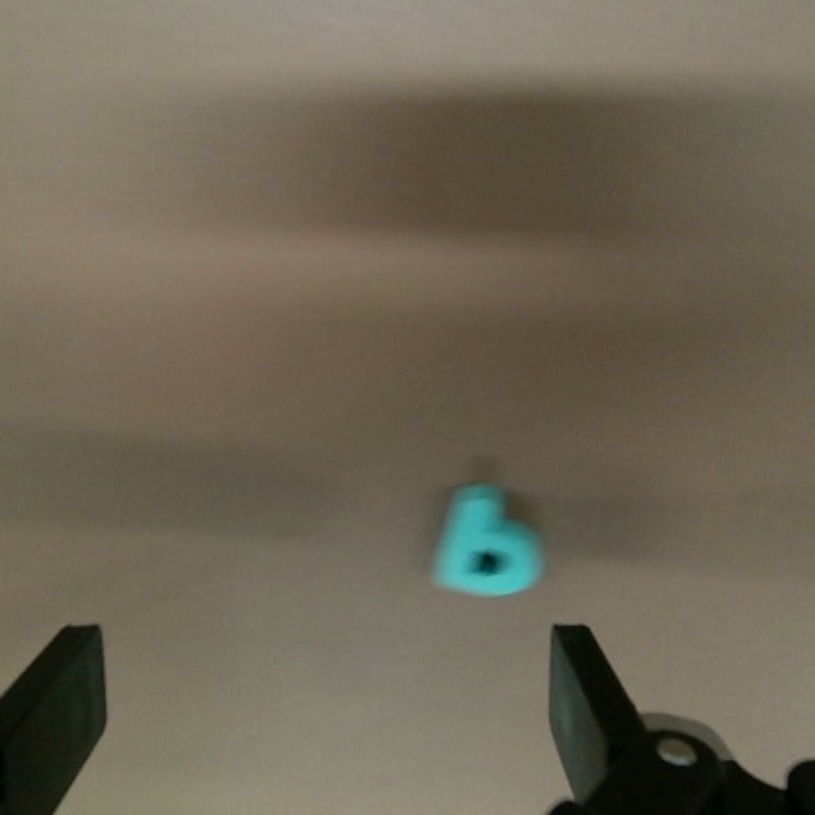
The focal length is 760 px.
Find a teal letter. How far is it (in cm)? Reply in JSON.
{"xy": [485, 544], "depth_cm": 20.7}
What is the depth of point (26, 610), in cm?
24.2
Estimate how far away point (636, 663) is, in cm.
22.8
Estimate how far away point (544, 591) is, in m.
0.220
